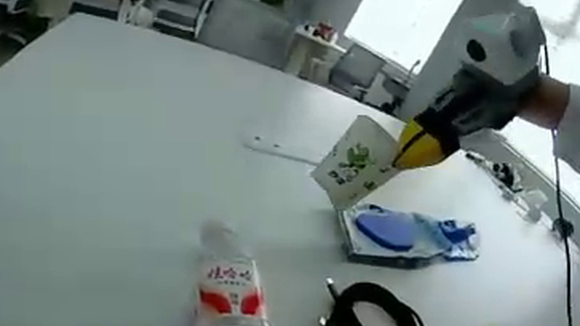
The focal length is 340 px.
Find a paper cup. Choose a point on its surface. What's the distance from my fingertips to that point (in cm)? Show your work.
Where the fingertips would meet: at (310, 317), depth ≈ 12.4 cm
Paper cup: at (355, 168), depth ≈ 32.0 cm
Forward = object depth − fingertip depth = 32.0 − 12.4 = 19.6 cm
Right of the fingertips ≈ 3.9 cm
Down from the fingertips ≈ -6.9 cm
Straight-line distance = √(forward² + right² + down²) = √(19.6² + 3.9² + (-6.9)²) = 21.1 cm
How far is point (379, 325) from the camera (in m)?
0.336
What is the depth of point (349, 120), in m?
0.969
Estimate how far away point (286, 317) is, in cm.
28.9
